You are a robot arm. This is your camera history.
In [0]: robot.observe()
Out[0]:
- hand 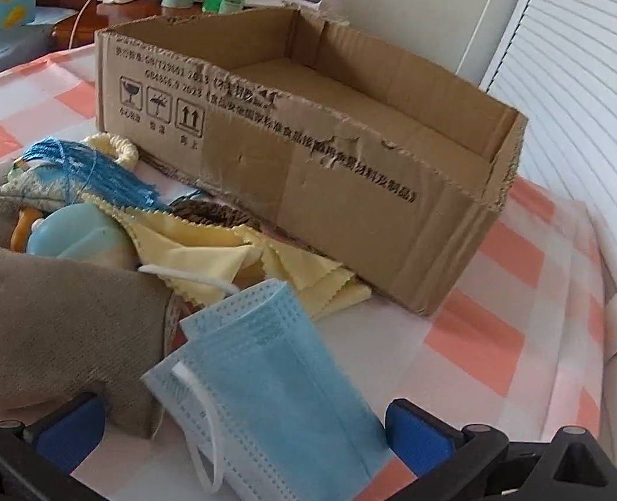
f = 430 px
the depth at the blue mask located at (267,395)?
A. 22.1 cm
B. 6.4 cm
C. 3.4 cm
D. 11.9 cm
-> D.
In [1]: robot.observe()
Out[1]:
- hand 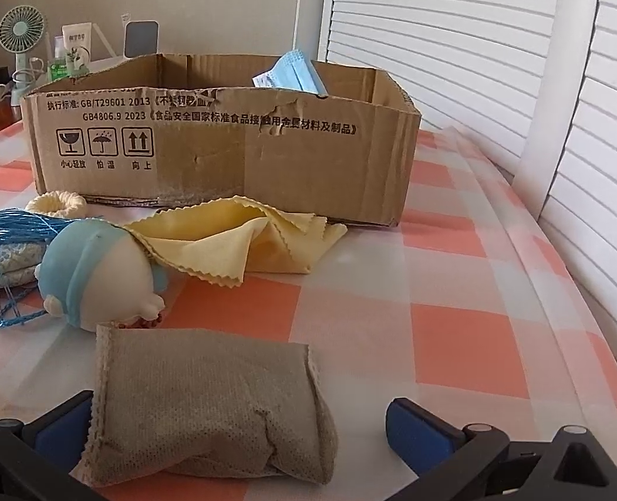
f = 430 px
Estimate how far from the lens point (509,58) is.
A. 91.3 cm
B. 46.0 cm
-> B.
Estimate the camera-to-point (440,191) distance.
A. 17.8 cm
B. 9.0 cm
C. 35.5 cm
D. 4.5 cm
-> C.
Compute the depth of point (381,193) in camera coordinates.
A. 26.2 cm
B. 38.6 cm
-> A.
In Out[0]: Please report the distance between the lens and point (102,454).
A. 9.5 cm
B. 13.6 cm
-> B.
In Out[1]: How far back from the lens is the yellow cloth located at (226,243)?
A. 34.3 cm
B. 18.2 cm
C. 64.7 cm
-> B.
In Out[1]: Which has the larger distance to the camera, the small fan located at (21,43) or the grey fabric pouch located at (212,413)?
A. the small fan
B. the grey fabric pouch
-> A.
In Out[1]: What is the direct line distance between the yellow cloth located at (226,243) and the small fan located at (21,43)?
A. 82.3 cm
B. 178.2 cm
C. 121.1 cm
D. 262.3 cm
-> A.
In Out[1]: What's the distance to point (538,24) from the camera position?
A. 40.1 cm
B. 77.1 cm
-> A.
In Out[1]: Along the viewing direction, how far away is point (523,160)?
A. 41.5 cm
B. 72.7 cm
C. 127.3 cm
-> A.
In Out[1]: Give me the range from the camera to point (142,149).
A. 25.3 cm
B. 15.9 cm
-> A.
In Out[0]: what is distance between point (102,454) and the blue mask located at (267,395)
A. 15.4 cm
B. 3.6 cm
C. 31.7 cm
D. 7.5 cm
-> D.
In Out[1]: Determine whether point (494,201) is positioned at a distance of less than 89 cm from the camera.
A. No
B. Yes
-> B.
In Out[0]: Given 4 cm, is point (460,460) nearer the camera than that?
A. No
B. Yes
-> A.
